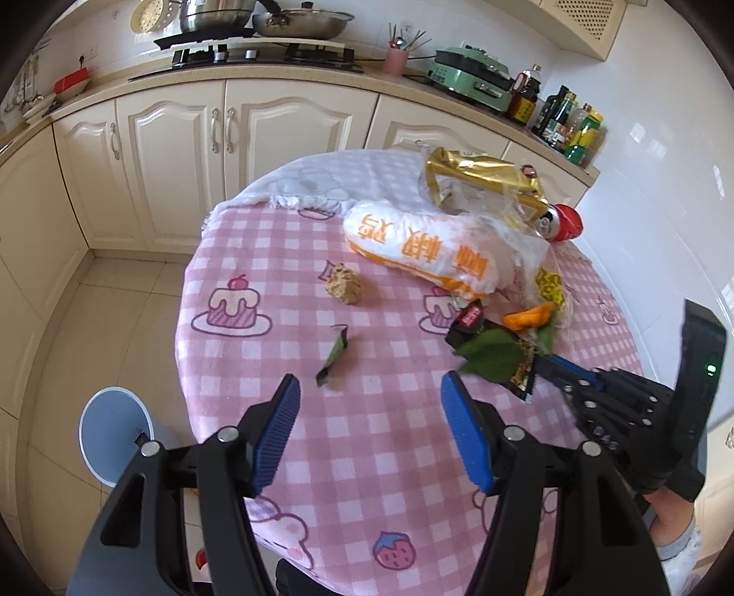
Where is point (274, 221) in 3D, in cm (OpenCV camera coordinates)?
(-8.6, -7.7, 23.7)

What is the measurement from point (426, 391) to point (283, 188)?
23.9 cm

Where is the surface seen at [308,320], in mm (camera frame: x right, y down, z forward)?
(-41, 9, 185)

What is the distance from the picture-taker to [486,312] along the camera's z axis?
0.234m

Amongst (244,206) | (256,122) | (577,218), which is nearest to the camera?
(244,206)

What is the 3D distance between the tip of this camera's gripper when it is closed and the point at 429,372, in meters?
0.067

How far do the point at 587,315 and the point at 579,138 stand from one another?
846 mm

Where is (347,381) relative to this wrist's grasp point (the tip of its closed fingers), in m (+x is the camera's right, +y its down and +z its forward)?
(-0.014, 0.010, 0.035)

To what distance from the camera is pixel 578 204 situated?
32.58 inches

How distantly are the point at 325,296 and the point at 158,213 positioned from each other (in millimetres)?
993

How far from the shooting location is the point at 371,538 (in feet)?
0.366

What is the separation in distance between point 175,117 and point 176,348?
80.2 centimetres

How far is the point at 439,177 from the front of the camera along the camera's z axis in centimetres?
26.1

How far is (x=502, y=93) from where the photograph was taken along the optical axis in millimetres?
632

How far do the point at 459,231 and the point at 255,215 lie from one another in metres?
0.179

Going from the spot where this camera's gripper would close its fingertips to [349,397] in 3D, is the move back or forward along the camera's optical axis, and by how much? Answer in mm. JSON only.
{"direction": "forward", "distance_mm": 30}

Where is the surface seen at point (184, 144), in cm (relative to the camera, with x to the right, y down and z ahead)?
(-55.2, -48.4, 60.2)

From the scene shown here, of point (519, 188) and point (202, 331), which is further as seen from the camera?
point (519, 188)

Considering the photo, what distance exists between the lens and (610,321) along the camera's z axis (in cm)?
29.9

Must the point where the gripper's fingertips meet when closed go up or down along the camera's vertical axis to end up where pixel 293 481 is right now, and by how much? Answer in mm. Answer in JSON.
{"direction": "down", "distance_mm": 55}

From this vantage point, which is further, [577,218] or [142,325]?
[142,325]

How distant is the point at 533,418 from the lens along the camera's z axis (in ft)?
0.588

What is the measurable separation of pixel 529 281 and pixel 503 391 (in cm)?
9.6

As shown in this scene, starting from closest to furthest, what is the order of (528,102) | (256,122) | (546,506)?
(546,506) < (256,122) < (528,102)

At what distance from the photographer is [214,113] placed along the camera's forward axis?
54.9cm

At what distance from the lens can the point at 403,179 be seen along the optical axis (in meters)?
0.347

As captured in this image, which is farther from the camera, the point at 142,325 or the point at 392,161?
the point at 142,325
